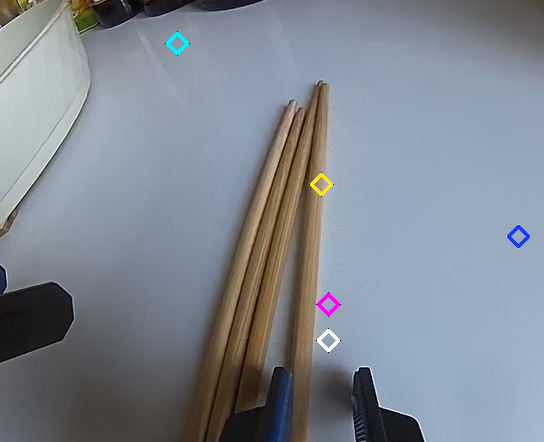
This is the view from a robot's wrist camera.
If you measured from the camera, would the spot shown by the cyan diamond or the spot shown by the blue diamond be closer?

It's the spot shown by the blue diamond.

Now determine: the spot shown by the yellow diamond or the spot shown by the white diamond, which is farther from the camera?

The spot shown by the yellow diamond is more distant.

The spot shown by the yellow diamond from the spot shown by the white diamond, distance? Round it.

The distance is about 7cm.

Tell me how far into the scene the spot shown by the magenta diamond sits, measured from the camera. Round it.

Estimated at 14cm.

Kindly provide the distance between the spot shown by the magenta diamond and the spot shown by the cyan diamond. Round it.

Straight line: 26cm.

